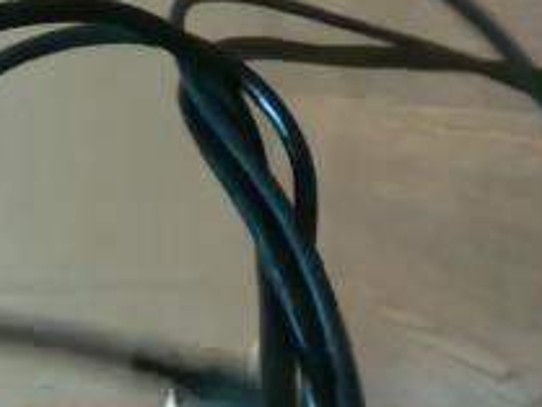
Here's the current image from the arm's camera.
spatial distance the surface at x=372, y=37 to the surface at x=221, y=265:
371 mm
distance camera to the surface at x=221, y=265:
999 mm
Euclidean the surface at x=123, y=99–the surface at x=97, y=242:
165 mm
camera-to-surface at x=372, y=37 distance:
734 mm
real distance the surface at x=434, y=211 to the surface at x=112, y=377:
506 mm
